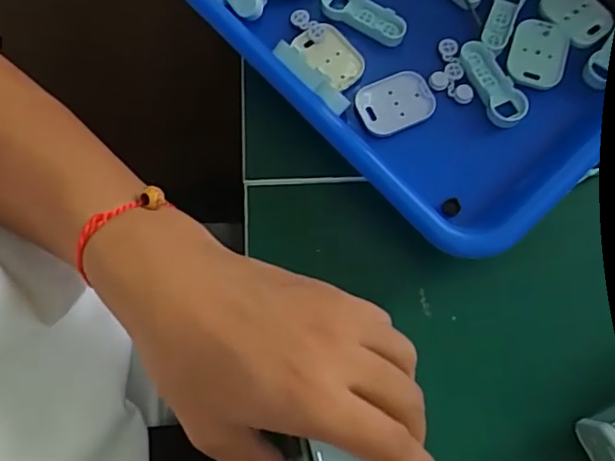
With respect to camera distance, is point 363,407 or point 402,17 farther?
point 402,17

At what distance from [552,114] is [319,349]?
186mm

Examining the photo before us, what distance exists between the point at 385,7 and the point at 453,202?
113mm

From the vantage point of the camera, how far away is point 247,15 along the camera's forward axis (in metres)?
0.308

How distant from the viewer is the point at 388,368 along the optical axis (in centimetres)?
22.4

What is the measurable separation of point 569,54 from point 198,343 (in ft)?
0.809

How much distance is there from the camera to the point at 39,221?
0.238 metres

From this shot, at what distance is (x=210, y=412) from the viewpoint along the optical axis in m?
0.209

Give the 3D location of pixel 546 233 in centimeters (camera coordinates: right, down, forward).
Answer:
(12.1, 0.1, 28.8)

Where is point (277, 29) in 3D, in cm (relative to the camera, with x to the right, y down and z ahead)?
(-1.7, -11.1, 31.5)

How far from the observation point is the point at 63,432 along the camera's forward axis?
0.249 metres

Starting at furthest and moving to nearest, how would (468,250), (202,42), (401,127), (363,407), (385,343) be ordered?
(202,42), (401,127), (468,250), (385,343), (363,407)

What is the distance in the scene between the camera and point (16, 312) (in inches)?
9.88

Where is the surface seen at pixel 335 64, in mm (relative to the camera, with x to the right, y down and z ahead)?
(15, -90, 309)

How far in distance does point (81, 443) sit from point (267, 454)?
0.300 feet

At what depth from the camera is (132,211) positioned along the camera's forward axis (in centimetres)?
22.9

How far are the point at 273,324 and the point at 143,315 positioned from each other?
0.170 ft

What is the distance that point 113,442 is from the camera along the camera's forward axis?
10.29 inches

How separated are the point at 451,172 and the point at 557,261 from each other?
0.070 metres

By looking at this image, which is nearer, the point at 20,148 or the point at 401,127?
the point at 20,148

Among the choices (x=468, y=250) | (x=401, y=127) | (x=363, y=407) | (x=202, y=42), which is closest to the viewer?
(x=363, y=407)

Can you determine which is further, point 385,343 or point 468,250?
point 468,250

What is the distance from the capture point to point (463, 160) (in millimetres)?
294
